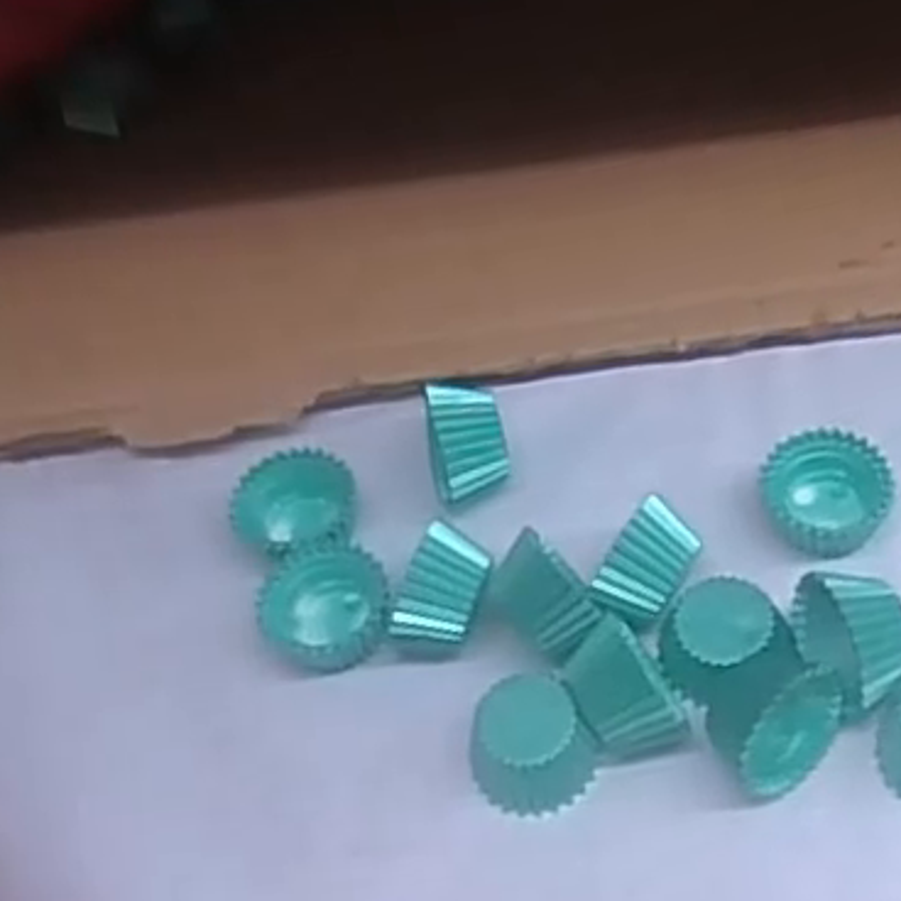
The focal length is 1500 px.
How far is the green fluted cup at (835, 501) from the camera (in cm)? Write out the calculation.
Opposite edges: (759, 489), (894, 489)
Physical span ≈ 3.5 cm
Apparent span = 894 - 759 = 135 px
Distance from the camera = focal length × physical span / apparent span = 1500 × 3.5 / 135 = 38.9 cm
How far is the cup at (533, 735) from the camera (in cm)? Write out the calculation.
Opposite edges: (533, 672), (533, 816)
Physical span ≈ 3.4 cm
Apparent span = 816 - 672 = 144 px
Distance from the camera = focal length × physical span / apparent span = 1500 × 3.4 / 144 = 35.4 cm
